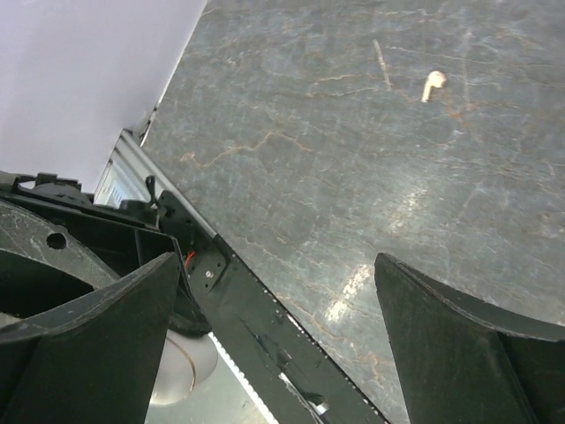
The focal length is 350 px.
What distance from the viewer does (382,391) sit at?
1.198 ft

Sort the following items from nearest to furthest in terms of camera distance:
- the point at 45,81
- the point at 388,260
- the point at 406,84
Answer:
1. the point at 388,260
2. the point at 406,84
3. the point at 45,81

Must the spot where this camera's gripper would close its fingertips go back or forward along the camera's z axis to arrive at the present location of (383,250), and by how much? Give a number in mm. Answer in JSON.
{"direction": "forward", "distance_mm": 230}

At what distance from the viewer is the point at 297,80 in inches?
18.44

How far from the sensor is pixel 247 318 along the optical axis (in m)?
0.477

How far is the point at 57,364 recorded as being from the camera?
69 mm

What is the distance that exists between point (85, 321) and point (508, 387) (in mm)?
89

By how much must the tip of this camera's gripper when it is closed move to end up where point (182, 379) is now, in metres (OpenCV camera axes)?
(-0.037, 0.045, -0.014)

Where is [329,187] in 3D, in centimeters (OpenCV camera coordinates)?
(6.0, -3.1, 42.5)

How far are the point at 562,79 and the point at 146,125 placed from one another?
66.0cm

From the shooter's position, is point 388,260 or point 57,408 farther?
point 388,260

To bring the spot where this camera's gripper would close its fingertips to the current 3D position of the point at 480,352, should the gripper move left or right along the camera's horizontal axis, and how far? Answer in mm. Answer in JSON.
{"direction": "right", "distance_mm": 44}

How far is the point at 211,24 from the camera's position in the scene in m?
0.585

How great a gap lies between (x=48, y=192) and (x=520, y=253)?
394 millimetres

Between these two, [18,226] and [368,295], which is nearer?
[18,226]

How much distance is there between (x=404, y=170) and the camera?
0.374 metres

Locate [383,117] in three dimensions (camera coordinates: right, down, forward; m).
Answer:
(0.117, -0.109, 0.393)

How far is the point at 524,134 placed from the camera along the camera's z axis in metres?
0.313

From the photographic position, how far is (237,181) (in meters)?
0.516

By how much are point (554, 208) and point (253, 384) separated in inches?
15.60

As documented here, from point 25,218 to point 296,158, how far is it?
0.340 meters

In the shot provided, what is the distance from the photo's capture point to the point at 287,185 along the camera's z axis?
0.462 metres

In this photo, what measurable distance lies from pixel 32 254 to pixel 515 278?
1.184ft

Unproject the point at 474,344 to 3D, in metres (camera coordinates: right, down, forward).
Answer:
(0.042, 0.028, 0.073)

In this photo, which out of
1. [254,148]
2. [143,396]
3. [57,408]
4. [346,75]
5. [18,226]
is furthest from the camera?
[254,148]

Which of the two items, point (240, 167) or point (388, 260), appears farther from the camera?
point (240, 167)

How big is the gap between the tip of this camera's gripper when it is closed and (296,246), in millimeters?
298
